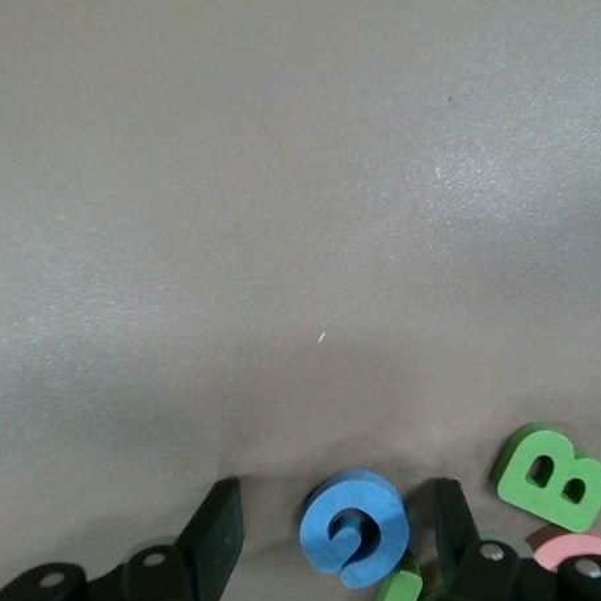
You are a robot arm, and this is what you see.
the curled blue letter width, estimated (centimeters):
3
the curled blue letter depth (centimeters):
15
